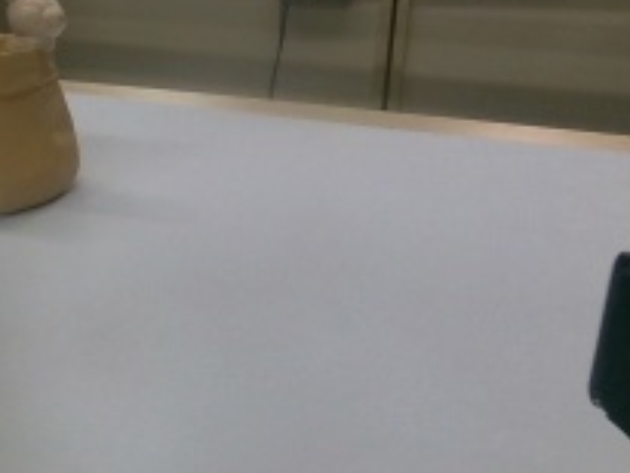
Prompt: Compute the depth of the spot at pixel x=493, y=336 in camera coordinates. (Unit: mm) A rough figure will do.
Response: 253

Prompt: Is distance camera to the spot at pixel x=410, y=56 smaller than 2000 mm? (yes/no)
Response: yes

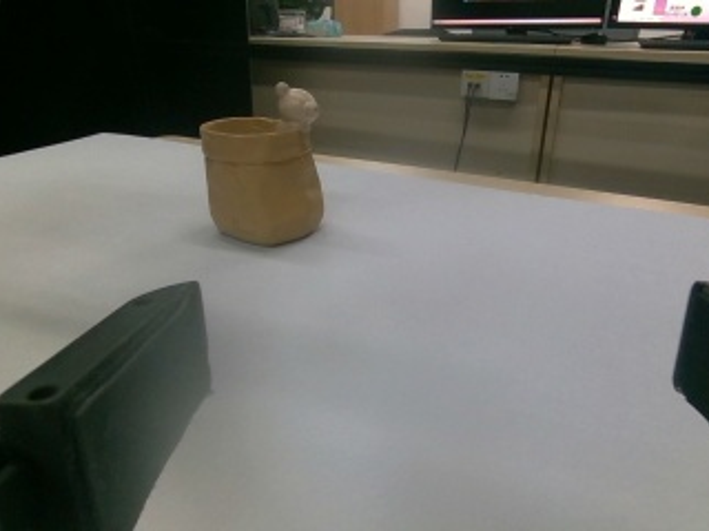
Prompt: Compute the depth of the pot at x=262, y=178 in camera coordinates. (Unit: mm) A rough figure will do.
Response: 327

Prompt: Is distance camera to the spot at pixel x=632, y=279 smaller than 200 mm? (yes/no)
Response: no

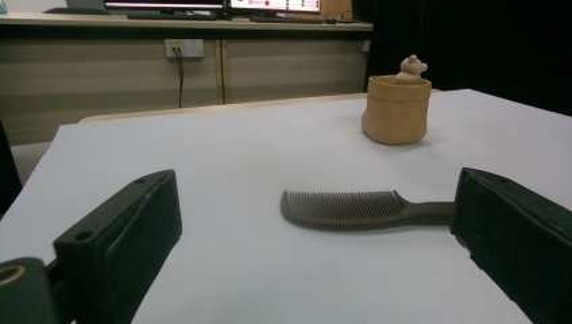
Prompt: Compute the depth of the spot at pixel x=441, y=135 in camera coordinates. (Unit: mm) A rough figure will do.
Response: 418

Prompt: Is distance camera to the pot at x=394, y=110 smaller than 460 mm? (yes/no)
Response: yes

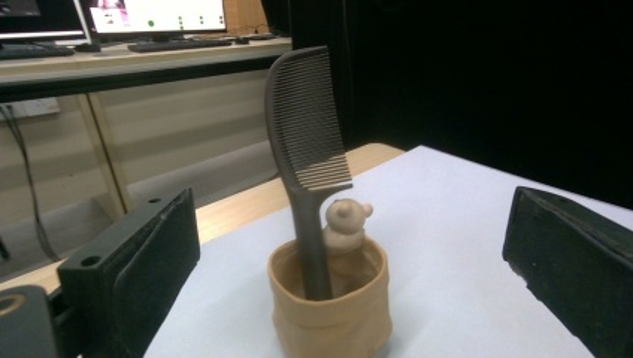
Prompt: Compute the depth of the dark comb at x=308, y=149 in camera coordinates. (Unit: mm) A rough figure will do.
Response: 223

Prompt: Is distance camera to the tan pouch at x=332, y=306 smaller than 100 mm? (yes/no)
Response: no

